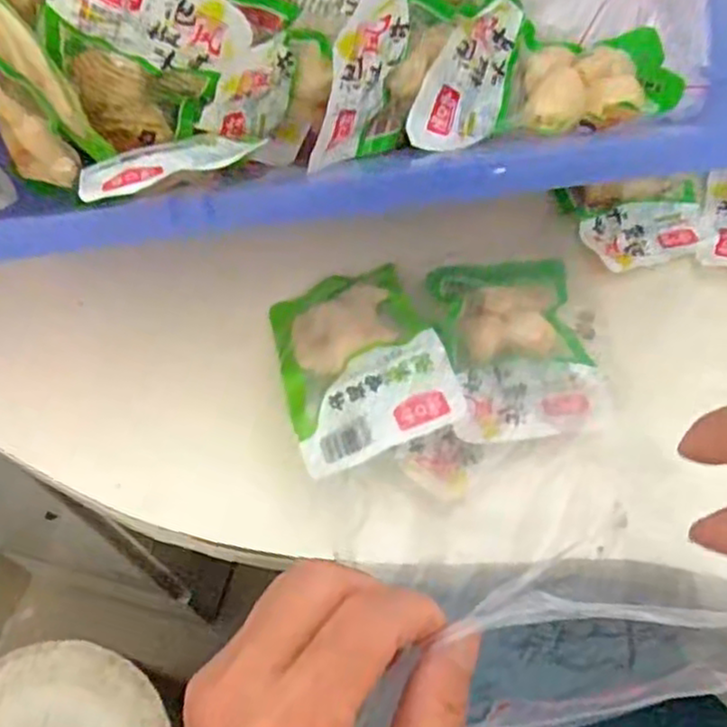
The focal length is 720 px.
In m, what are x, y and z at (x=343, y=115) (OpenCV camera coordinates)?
(-0.009, -0.109, 0.315)

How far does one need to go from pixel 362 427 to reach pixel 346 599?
124mm

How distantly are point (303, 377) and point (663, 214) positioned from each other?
0.238 metres

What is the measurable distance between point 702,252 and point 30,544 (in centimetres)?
96.8

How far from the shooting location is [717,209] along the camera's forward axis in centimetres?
43.2

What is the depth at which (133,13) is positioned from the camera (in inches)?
11.92

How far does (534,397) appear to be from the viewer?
36.6 cm

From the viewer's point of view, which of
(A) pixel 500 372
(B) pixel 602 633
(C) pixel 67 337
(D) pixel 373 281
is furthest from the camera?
(C) pixel 67 337

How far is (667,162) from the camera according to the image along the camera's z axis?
0.322 m

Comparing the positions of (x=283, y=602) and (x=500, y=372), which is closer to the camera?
(x=283, y=602)

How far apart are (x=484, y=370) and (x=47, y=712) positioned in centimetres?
58.9

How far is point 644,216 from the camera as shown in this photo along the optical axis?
0.430m

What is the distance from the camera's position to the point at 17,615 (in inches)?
40.90

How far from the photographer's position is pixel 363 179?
347 millimetres

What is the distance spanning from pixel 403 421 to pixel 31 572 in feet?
2.966

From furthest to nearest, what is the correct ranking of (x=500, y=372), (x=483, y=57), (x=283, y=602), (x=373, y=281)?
(x=373, y=281), (x=500, y=372), (x=483, y=57), (x=283, y=602)

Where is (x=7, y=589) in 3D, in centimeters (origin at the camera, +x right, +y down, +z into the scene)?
(-50.6, 32.1, 102.4)

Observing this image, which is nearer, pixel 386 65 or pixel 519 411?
pixel 386 65

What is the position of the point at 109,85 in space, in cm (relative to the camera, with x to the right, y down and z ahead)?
(-11.8, -12.9, 33.5)

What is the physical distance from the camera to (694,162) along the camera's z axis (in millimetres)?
318

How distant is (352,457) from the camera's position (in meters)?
0.342

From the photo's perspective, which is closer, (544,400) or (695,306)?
(544,400)

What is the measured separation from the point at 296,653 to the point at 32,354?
327mm
